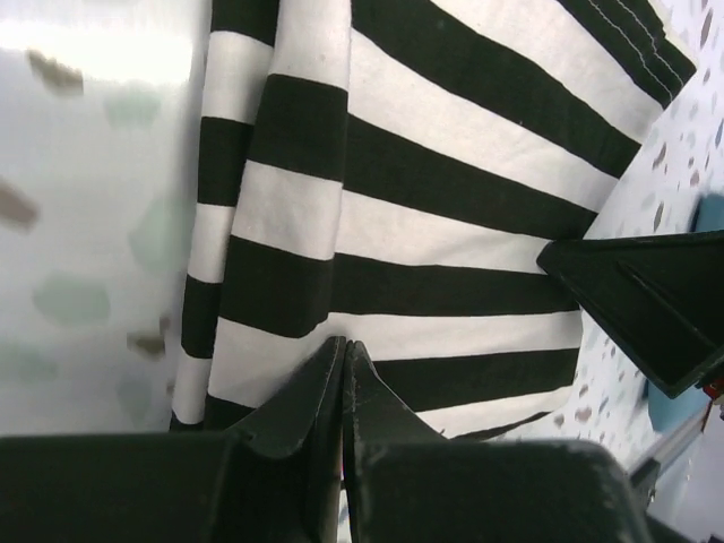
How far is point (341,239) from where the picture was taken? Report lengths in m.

0.14 m

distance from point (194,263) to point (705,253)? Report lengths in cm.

18 cm

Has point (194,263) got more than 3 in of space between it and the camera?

Yes

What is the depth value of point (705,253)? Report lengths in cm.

16 cm

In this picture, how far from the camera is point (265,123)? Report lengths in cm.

10 cm

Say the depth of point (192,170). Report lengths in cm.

11 cm

